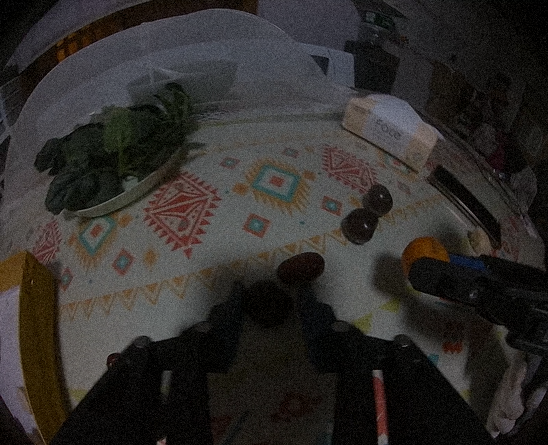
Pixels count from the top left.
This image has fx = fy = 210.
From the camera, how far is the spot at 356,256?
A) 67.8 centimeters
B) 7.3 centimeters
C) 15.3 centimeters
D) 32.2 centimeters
C
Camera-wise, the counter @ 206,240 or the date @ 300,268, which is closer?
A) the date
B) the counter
A
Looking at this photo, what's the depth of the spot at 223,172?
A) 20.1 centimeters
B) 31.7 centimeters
A
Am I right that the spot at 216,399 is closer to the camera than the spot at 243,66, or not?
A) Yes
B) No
A
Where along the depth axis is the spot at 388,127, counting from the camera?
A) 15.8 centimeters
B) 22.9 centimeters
B
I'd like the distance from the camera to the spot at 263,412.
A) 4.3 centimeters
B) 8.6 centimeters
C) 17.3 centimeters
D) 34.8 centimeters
B
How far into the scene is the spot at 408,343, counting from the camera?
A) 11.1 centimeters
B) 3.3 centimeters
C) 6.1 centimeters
C
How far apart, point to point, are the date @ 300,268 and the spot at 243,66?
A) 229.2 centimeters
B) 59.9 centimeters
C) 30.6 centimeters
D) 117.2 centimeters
C
